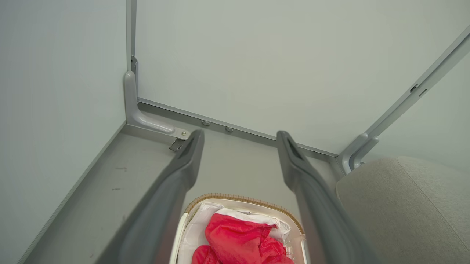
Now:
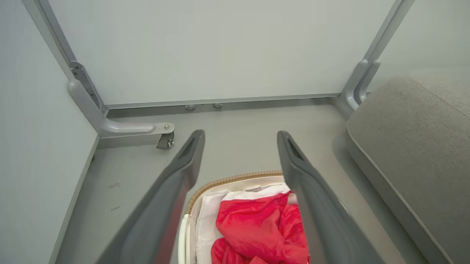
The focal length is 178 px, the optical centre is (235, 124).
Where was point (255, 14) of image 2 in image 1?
[288, 71]
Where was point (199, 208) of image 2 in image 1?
[195, 212]
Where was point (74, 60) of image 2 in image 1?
[132, 54]
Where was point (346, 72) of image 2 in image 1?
[347, 139]
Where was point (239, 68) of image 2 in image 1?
[260, 106]
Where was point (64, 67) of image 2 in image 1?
[128, 60]
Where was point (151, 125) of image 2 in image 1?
[171, 128]
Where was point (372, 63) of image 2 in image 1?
[371, 139]
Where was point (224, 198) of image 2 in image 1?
[217, 211]
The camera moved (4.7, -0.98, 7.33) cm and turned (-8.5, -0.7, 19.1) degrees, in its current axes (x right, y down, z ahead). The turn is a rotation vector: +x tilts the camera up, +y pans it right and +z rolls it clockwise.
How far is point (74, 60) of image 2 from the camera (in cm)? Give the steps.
Same point in image 1: (132, 54)
Lens distortion: too large to triangulate
Depth ≈ 46.9 cm
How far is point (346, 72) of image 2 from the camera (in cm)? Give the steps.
Same point in image 1: (347, 139)
Lens distortion: small
Corrected for the turn = (347, 139) rotated by (8.5, 0.7, -19.1) degrees = (346, 74)
Disparity in y = 74 − 72 = 2 px, too small to triangulate
Depth ≈ 70.9 cm
